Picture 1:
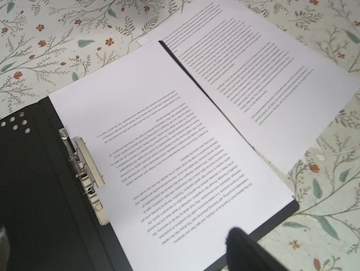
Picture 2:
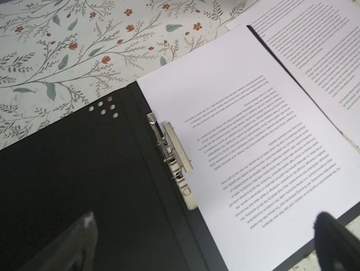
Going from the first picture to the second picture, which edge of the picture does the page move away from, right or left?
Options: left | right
left
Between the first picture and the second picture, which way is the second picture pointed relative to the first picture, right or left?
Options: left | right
left
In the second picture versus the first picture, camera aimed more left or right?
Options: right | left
left
